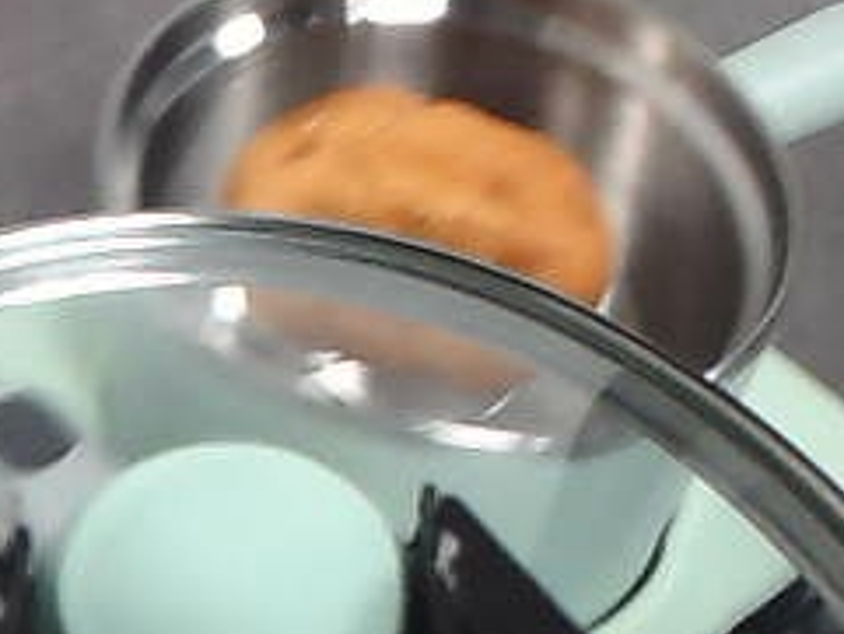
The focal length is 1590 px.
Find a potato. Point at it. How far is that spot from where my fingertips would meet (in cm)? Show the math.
Where the fingertips would meet: at (239, 565), depth ~ 12.3 cm
Potato: at (422, 183), depth ~ 36.3 cm
Ahead = object depth - fingertip depth = 36.3 - 12.3 = 24.0 cm
Right of the fingertips ~ 4.4 cm
Down from the fingertips ~ -2.9 cm
Total distance = sqrt(ahead**2 + right**2 + down**2) = sqrt(24.0**2 + 4.4**2 + (-2.9)**2) = 24.6 cm
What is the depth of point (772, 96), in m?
0.422
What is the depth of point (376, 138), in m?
0.375
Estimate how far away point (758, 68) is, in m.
0.425
